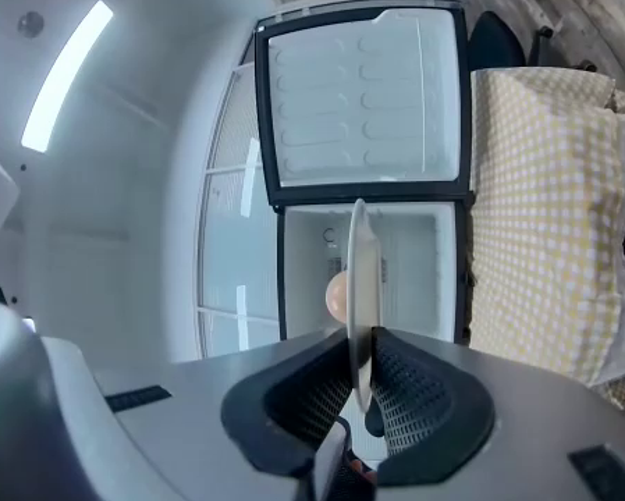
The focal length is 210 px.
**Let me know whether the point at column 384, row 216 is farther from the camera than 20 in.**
yes

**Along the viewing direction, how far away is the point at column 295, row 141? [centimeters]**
About 42.7 cm.

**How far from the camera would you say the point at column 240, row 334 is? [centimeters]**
Its depth is about 155.4 cm.

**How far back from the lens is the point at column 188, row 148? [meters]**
Maybe 1.789 m.

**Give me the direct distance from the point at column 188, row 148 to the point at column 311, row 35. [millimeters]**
Close to 1950 mm.

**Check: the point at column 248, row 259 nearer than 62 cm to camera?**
no

